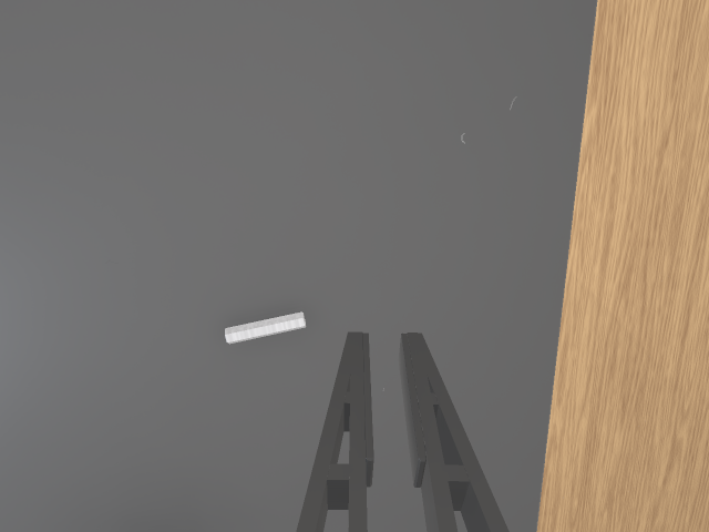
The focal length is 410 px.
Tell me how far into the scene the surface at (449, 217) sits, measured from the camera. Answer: Around 16.5 centimeters.
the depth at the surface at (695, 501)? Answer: Around 123.9 centimeters.
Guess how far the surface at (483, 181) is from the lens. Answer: Around 16.5 centimeters.
